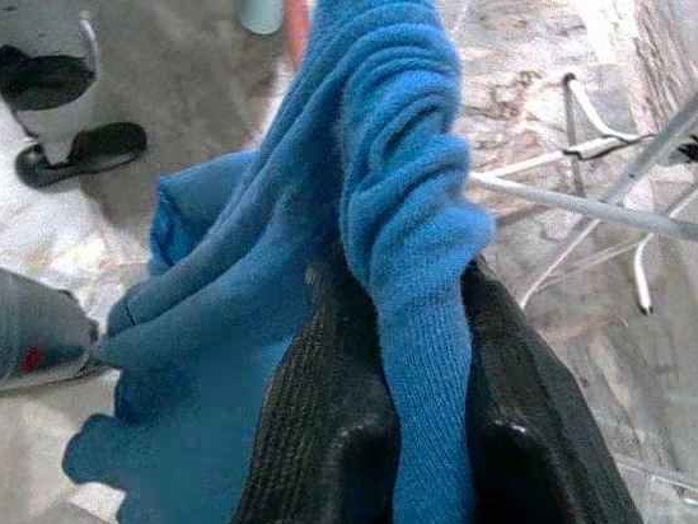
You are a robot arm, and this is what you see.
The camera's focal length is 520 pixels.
- camera to the point at column 571, row 150 distance pls
Use centimeters. Answer in a sentence.
- The range from the camera to the point at column 571, row 150 is 95.1cm.
- What is the distance between the camera and the point at column 47, row 179? Use centimeters. Answer in a sentence.
- The point at column 47, row 179 appears at a camera distance of 75.6cm.
- Tell me how far into the scene the point at column 656, row 344 sits, measured from the camera. Use centimeters. Answer in a sentence.
- Seen from the camera, the point at column 656, row 344 lies at a depth of 114.1cm.
- How much depth separates the point at column 251, row 258 from the point at column 54, row 252? Use centimeters. Answer in a sentence.
- The camera's distance to the point at column 54, row 252 is greater than its distance to the point at column 251, row 258 by 65.7cm.
- Where along the depth axis is the point at column 577, row 344, counting from the camera? Use centimeters. Answer in a sentence.
- Relative to the camera, the point at column 577, row 344 sits at a depth of 106.4cm.
